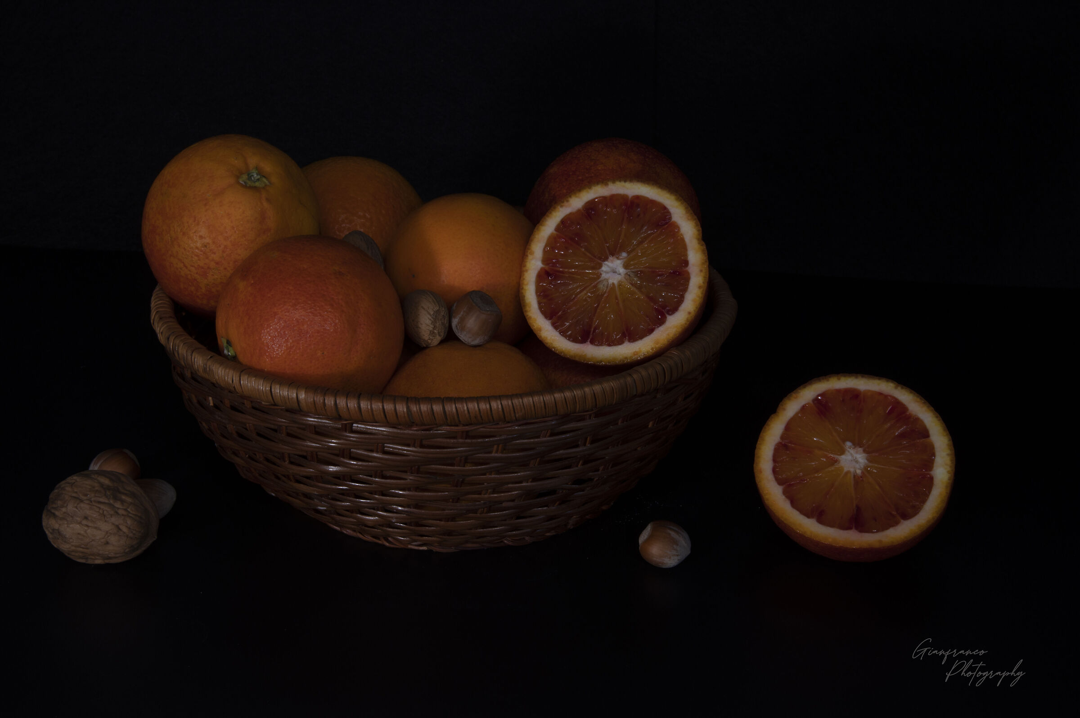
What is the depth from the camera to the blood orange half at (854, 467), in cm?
62.6
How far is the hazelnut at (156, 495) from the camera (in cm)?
62.9
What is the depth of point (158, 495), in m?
0.62
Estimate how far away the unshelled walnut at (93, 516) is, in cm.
60.6
